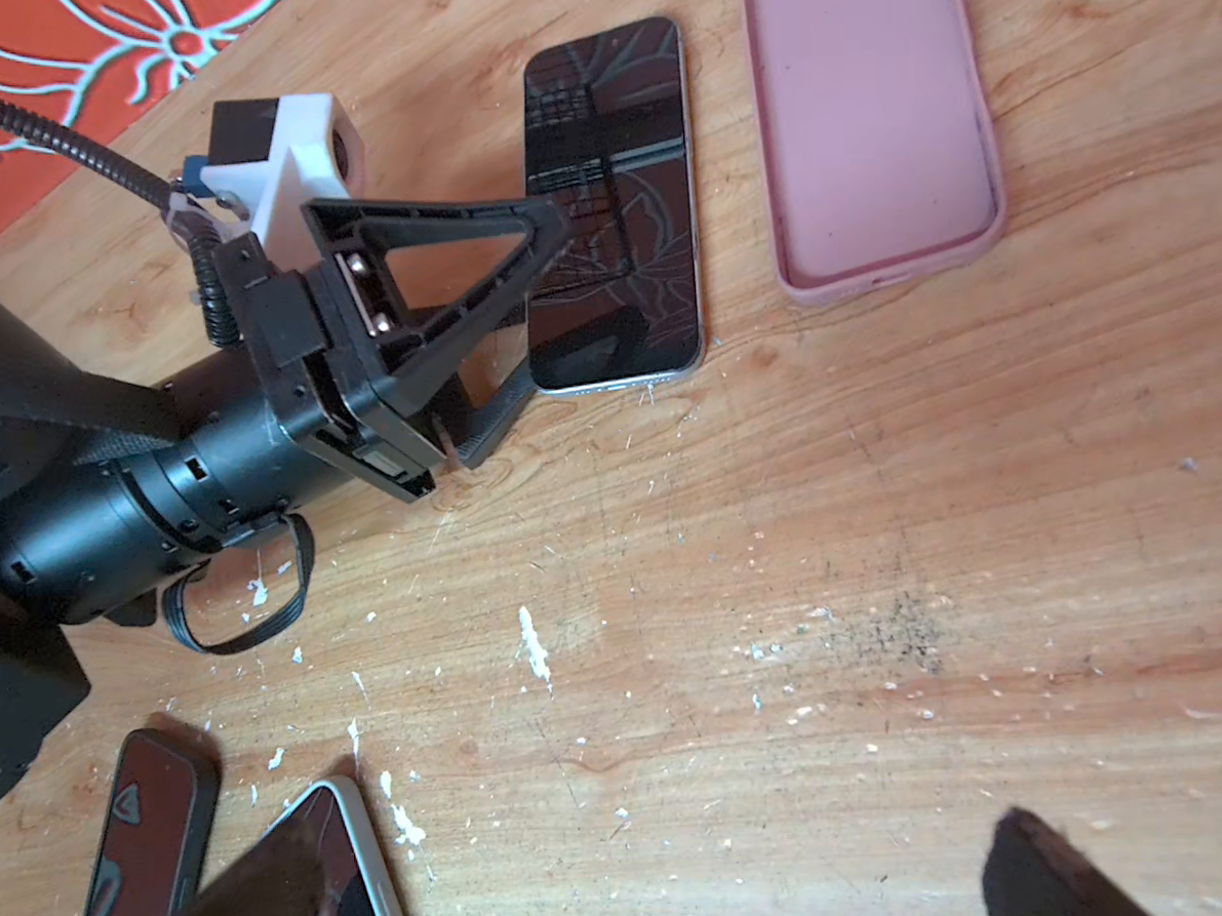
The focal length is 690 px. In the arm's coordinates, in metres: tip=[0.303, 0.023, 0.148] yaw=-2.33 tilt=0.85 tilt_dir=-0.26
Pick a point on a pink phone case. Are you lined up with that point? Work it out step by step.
Pink phone case: at (880, 160)
Where the gripper would land, going straight down: (860, 736)
Offset right in the image ≈ 0.021 m
Offset up in the image ≈ 0.176 m
Image right, in the arm's axes = (cos(yaw), sin(yaw)) = (cos(-2.33), sin(-2.33)) = (-0.688, -0.725)
Image up, in the arm's axes = (-sin(yaw), cos(yaw)) = (0.725, -0.688)
Move = offset right × image right + offset up × image up = 0.021 × (-0.688, -0.725) + 0.176 × (0.725, -0.688) = (0.113, -0.136) m
Target = tip + move = (0.303, 0.023) + (0.113, -0.136) = (0.416, -0.113) m
Distance to move = √(0.113² + (-0.136)²) = 0.177 m
Lined up (within 0.02 m)? 0.177 ≥ 0.02, so no
